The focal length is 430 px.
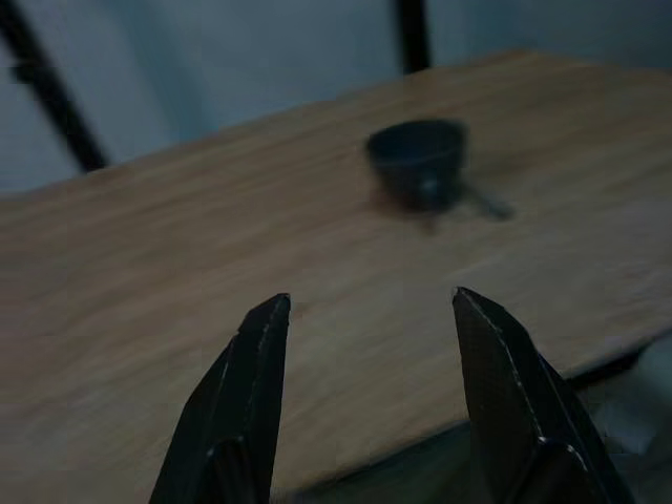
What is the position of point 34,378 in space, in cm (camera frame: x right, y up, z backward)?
(-23.3, -9.8, -32.5)

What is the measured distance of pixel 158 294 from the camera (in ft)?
1.254

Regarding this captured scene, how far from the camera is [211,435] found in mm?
65

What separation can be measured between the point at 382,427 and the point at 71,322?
0.301 metres

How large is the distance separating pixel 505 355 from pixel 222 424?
0.168 ft

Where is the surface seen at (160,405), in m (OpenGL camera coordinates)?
(-0.116, -0.100, -0.274)

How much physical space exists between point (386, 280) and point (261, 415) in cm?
25.3

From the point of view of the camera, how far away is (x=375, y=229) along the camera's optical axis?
0.385 m

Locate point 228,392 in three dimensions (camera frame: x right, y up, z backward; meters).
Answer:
(-0.019, -0.024, -0.073)

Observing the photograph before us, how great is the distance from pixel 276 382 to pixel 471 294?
4.9 cm

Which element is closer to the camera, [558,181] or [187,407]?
[187,407]

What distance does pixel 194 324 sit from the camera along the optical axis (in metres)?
0.335

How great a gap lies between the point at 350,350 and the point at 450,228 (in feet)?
0.478

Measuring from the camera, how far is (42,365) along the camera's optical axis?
1.103 ft

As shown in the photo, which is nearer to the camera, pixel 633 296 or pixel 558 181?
pixel 633 296

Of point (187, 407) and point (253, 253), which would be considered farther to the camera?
point (253, 253)

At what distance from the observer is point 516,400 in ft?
0.238

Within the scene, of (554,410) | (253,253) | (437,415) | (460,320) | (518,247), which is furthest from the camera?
(253,253)

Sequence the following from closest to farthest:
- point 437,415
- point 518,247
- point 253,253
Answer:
point 437,415
point 518,247
point 253,253

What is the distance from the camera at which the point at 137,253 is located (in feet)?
1.494

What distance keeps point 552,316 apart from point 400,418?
113mm

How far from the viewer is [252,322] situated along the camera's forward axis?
9.1 cm

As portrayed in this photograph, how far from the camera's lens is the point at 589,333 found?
243 mm
